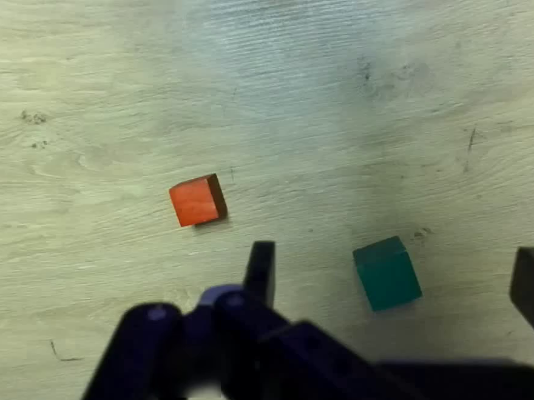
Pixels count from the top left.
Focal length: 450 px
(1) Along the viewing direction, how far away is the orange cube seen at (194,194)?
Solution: about 16.4 inches
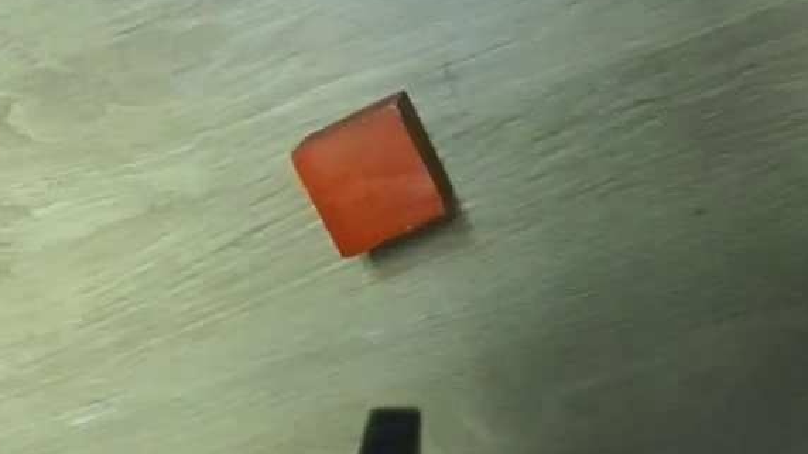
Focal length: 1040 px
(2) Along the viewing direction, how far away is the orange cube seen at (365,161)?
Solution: about 13.1 inches
